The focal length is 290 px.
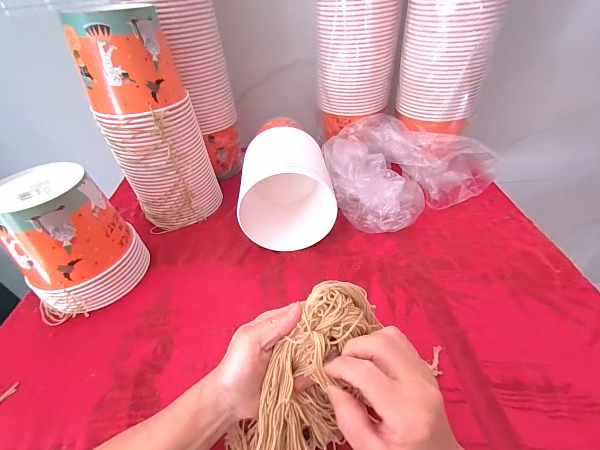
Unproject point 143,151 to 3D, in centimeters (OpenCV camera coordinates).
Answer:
(-27.3, -12.8, 50.7)

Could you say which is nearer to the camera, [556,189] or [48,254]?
[48,254]

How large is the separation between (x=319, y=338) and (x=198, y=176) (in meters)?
0.460

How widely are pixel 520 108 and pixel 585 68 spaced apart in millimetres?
278

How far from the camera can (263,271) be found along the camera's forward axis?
51.0 centimetres

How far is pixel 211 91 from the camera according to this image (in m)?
0.634

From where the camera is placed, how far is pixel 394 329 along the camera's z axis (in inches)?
9.72

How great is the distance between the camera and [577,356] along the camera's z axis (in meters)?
0.356

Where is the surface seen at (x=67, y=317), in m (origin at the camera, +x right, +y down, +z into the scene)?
(-0.368, 0.147, 0.461)

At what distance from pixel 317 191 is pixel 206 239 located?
24.2 centimetres

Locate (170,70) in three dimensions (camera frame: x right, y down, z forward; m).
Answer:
(-0.219, -0.260, 0.489)

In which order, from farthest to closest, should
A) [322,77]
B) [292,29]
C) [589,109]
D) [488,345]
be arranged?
1. [589,109]
2. [292,29]
3. [322,77]
4. [488,345]

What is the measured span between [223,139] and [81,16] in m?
0.326

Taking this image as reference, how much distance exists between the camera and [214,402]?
261 mm

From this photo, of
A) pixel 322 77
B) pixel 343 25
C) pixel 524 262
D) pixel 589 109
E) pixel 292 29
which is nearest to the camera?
pixel 524 262

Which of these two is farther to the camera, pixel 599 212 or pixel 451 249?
pixel 599 212

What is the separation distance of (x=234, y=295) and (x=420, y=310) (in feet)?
0.945

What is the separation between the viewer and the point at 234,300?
0.470 meters

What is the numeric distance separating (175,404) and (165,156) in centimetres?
40.1

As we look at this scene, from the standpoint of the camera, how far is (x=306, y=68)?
81.8 centimetres

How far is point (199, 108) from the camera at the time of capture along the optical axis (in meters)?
0.624

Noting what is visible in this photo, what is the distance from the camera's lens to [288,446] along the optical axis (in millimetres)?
268
